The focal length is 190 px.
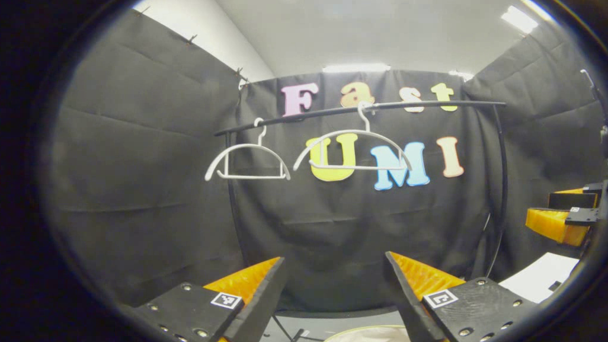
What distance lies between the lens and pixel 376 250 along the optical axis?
958mm

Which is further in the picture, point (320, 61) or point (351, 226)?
point (320, 61)

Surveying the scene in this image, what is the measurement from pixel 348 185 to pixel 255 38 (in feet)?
8.348

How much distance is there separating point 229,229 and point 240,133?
0.743 metres

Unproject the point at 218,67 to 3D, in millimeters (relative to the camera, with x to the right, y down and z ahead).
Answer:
(-713, -896, 1188)

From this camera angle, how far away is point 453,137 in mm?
898

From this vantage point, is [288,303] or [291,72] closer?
[288,303]

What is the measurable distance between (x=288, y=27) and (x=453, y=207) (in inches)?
107.07

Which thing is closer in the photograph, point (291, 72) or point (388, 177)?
point (388, 177)

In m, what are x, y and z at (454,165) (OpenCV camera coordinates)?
(0.896, -0.029, 0.876)

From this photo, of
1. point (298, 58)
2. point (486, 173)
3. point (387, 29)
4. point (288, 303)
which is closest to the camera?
point (486, 173)

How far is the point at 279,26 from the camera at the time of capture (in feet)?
5.699

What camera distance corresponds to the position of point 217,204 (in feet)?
3.546

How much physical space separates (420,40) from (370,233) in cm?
251.3

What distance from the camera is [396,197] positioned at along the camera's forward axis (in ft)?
3.176

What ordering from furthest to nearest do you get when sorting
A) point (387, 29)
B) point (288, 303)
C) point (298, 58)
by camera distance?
1. point (298, 58)
2. point (387, 29)
3. point (288, 303)

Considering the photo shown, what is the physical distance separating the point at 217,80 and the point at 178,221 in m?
1.123

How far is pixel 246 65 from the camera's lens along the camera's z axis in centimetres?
198.0

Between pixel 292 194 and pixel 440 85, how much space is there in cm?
132.0

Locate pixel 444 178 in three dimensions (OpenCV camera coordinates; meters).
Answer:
(0.821, 0.059, 0.895)

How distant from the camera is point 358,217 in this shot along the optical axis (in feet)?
3.303

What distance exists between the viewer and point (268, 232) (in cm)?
112.2

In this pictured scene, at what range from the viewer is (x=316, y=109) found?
1225mm
